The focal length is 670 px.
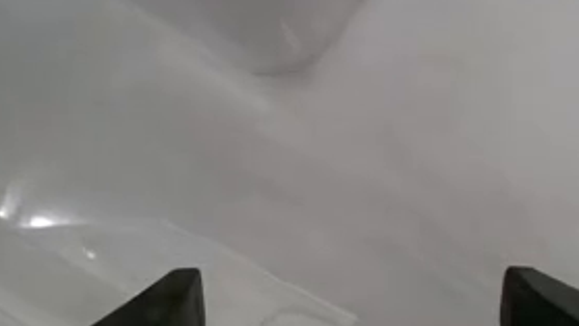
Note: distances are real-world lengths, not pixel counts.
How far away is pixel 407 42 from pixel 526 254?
0.304ft

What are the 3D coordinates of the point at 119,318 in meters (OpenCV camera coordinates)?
(-0.021, 0.020, 0.085)

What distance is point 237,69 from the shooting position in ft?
0.909

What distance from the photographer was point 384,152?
257 mm

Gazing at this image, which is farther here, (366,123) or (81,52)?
(81,52)

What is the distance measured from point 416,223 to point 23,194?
0.163 m

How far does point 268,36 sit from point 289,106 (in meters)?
0.032

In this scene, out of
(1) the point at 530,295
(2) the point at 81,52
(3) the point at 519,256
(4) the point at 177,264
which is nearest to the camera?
(1) the point at 530,295

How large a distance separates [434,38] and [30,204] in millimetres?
179

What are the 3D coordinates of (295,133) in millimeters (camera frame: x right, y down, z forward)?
(3, -11, 266)

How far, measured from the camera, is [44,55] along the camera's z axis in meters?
0.297

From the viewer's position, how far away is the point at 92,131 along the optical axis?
28.4 cm

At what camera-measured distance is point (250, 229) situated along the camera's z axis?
261mm

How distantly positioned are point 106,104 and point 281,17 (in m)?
0.082

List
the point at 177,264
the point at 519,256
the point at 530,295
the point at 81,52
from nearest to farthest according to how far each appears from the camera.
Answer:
the point at 530,295
the point at 519,256
the point at 177,264
the point at 81,52

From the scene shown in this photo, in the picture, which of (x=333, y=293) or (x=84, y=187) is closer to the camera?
(x=333, y=293)

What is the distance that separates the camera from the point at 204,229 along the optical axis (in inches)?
10.42

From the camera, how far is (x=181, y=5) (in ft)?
0.947

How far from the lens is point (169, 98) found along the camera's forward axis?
0.919ft

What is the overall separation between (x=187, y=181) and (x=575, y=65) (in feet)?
0.511

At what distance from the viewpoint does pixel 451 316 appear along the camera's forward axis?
0.239 metres

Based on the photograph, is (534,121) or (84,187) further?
(84,187)

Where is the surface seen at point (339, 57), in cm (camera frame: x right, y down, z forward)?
(2.0, -4.2, 27.0)
